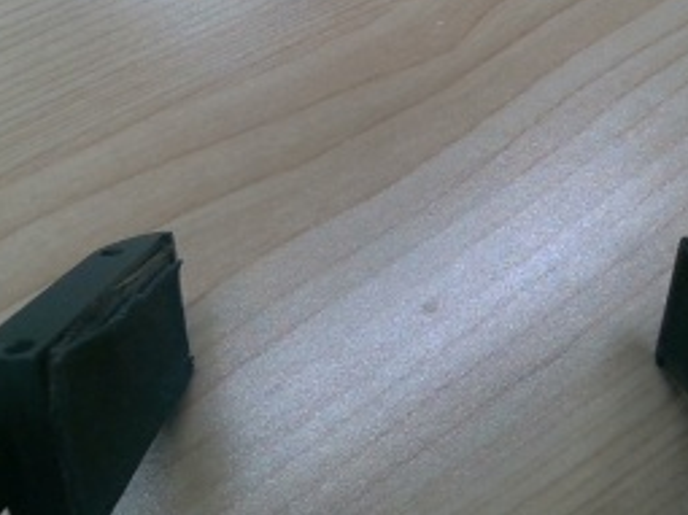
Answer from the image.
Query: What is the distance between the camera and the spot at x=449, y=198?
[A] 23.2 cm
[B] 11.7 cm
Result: [B]
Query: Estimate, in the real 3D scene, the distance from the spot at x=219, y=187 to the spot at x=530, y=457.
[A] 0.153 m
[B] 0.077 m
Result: [B]
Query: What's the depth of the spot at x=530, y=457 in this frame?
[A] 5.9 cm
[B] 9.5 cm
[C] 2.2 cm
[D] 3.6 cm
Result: [B]
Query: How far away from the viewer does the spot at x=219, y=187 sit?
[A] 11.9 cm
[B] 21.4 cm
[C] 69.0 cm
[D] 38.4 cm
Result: [A]
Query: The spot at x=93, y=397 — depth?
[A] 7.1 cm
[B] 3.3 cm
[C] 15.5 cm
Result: [A]
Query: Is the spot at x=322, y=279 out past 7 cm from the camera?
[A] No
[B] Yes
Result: [B]
